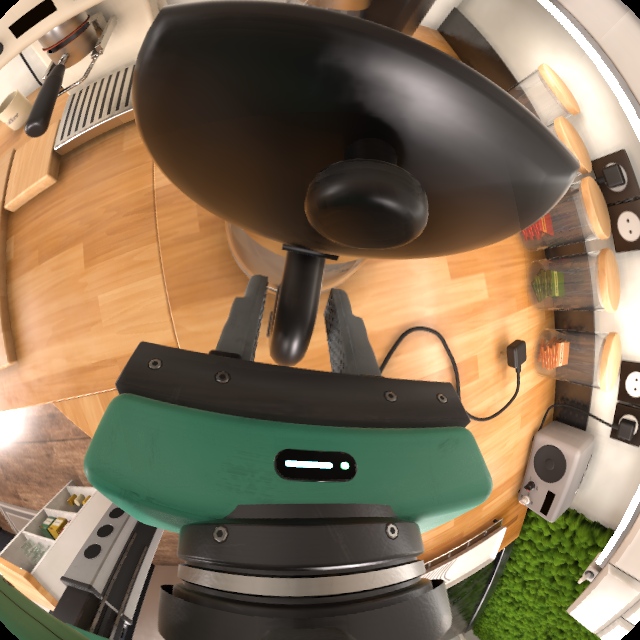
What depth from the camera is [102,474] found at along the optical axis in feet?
0.117

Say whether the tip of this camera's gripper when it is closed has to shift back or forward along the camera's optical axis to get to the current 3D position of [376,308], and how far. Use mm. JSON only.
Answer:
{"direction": "forward", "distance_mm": 171}

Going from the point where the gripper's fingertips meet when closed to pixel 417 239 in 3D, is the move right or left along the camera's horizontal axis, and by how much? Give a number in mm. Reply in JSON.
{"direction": "right", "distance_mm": 48}

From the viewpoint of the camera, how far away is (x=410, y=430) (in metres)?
0.068

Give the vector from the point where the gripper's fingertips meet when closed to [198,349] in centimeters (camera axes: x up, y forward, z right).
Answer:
(-5.1, 13.0, -13.1)

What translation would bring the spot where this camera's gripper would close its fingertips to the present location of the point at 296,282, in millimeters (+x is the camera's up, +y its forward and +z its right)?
(3, -33, 3)

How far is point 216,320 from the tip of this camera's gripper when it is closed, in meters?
0.173

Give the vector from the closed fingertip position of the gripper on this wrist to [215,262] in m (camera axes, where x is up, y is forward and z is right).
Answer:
(0.053, 0.131, -0.111)

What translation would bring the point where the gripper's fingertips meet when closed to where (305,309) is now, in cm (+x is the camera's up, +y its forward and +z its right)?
(-1.0, -3.3, 0.7)

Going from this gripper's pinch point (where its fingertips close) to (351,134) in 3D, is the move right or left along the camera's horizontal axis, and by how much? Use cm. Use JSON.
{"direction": "right", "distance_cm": 2.1}

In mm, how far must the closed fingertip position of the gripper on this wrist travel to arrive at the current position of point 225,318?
167

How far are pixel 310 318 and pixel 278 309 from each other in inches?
0.67

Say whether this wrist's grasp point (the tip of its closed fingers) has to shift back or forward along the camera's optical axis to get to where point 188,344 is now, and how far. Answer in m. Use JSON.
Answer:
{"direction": "forward", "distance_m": 0.128}

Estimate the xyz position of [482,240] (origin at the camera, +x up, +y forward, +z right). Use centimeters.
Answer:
(2.8, 7.8, 5.7)

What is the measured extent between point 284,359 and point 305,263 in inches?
2.11

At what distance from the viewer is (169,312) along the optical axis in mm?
286

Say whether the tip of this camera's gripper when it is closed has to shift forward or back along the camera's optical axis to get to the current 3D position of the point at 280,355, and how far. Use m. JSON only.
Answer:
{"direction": "back", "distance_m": 0.021}

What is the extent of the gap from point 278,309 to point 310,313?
0.017 meters

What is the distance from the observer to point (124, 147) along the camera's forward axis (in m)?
0.257

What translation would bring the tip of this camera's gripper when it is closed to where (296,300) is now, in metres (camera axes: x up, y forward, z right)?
(-0.006, -0.034, 0.003)
